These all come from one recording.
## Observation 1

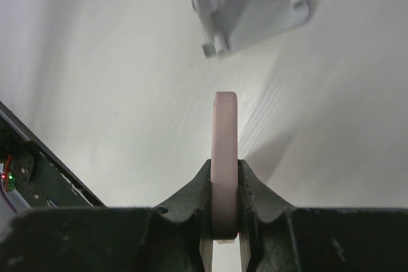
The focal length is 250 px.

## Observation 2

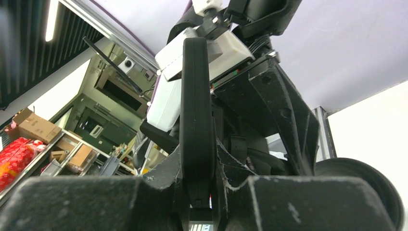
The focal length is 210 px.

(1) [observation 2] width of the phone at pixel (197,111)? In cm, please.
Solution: 1.4 centimeters
